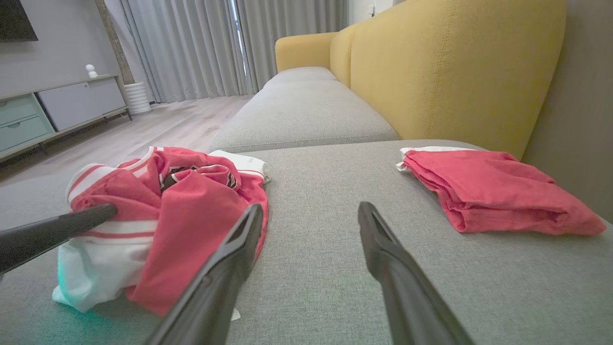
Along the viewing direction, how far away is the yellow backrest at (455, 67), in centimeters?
51.2 cm
